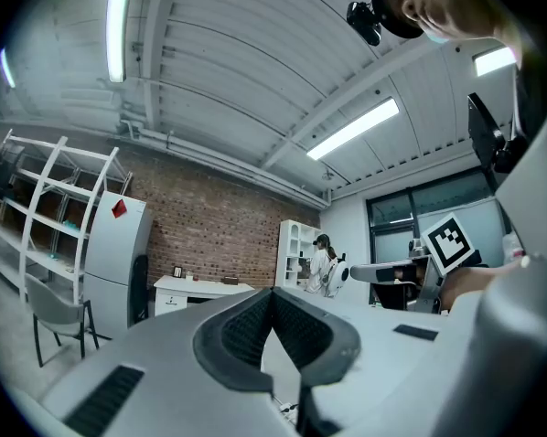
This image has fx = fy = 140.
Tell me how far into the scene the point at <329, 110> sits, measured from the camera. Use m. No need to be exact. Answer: 1.21m.
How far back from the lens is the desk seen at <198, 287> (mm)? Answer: Close to 1333mm.
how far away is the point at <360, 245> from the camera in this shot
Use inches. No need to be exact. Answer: It's about 94in away.
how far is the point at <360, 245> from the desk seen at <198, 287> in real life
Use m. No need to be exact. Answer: I get 2.73m.
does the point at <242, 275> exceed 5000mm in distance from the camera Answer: no
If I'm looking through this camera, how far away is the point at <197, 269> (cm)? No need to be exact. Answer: Close to 170cm.
